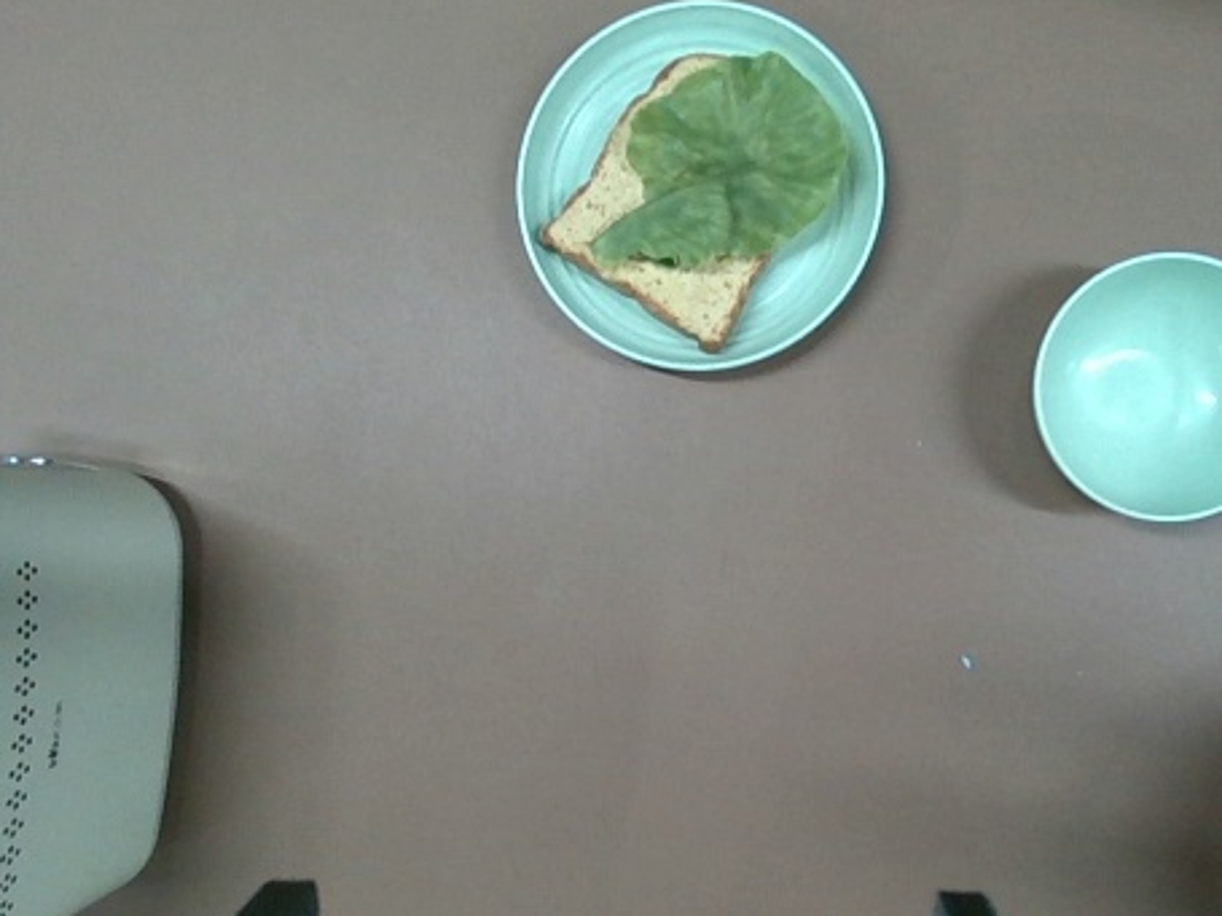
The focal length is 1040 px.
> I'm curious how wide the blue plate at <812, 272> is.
It's about 200 millimeters across.
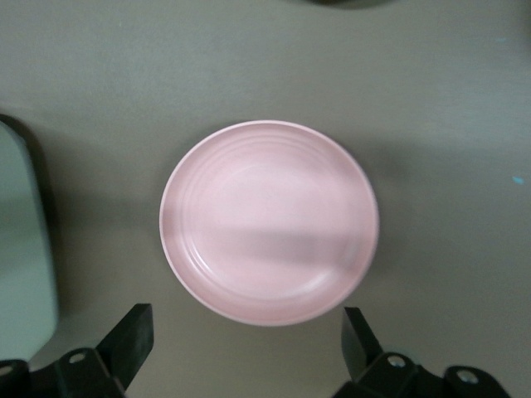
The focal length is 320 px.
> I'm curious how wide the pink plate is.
It's about 204 millimeters across.
